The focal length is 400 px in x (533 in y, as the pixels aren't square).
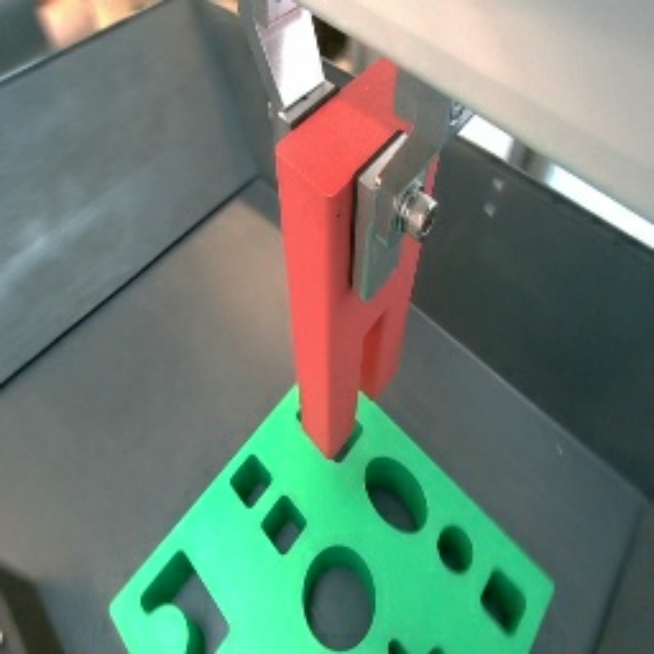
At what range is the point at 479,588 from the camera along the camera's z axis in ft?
0.93

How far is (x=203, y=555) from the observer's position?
29.8cm

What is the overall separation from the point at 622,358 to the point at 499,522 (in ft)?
0.48

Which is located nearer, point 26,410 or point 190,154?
point 26,410

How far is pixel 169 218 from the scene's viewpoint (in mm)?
514

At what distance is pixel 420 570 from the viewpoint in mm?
289

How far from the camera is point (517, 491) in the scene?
1.195 feet

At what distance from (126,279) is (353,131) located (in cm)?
44.8

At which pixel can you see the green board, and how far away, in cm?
[387,550], 29.6 cm

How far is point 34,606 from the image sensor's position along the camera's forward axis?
1.029ft

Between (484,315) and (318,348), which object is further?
(484,315)

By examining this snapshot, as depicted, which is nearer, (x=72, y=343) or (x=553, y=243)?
(x=553, y=243)

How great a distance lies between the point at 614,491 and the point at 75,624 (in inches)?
18.73

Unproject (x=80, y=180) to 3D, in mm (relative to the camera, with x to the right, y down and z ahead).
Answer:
(-275, -127, 455)

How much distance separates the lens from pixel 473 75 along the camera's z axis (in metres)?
0.07

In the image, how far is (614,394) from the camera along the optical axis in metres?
0.34

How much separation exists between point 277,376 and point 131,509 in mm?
166

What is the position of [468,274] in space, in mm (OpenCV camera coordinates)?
(153, -40, 407)
